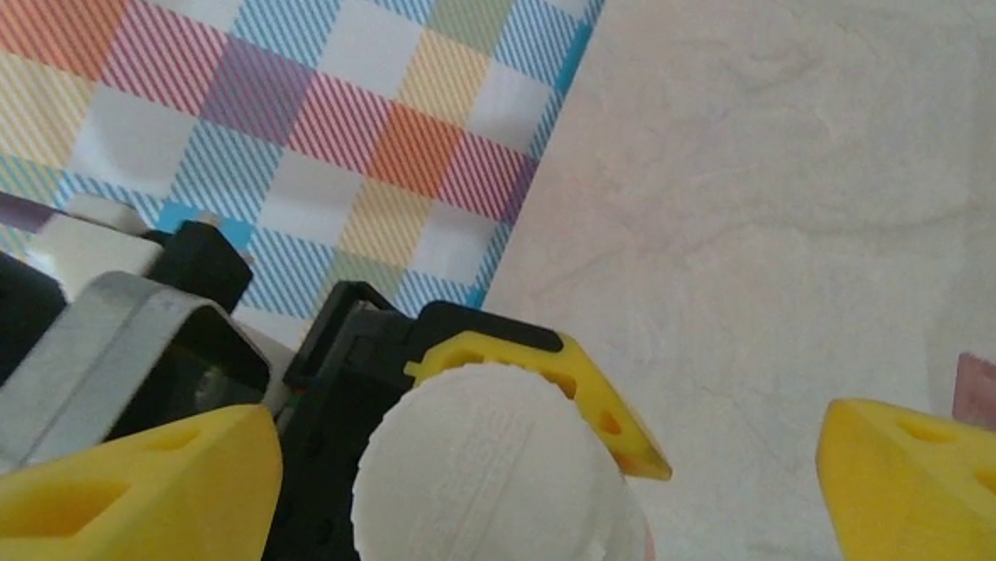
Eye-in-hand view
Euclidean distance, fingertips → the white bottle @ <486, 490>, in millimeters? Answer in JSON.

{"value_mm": 14}

